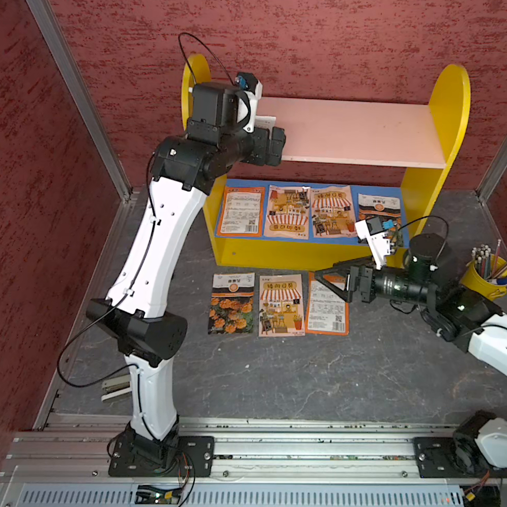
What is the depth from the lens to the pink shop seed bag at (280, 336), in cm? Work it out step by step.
Actual span ≈ 11.5 cm
Edges: (257, 336), (304, 335)
Apparent span = √((304 − 257)² + (336 − 335)²) = 47 px
Focal length ≈ 380 px
Distance = focal length × actual span ÷ apparent span = 380 × 11.5 ÷ 47 = 93.0 cm
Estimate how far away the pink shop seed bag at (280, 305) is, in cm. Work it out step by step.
Actual span ≈ 11.8 cm
Edges: (257, 305), (303, 305)
Apparent span = 303 − 257 = 46 px
Distance = focal length × actual span ÷ apparent span = 380 × 11.8 ÷ 46 = 97.5 cm
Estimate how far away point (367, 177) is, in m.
1.233
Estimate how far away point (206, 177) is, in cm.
50.6
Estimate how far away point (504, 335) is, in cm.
51.2
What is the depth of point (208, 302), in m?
0.976
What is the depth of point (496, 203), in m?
1.223
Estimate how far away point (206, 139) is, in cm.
53.9
